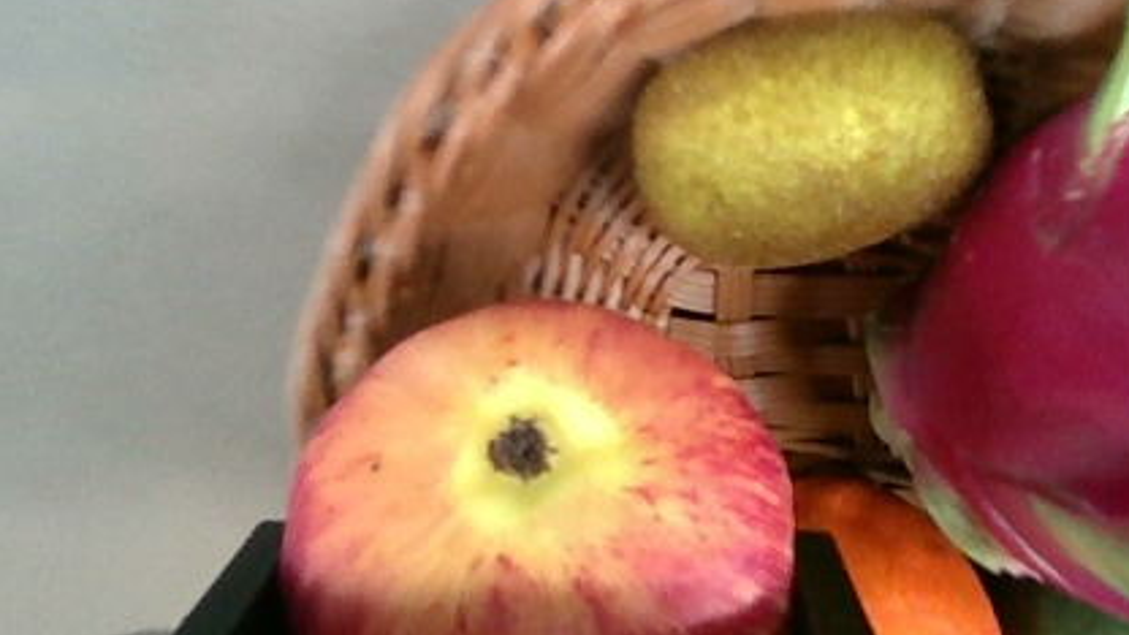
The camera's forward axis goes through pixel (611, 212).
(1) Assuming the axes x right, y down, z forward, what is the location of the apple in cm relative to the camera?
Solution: (-0.8, 4.0, 11.8)
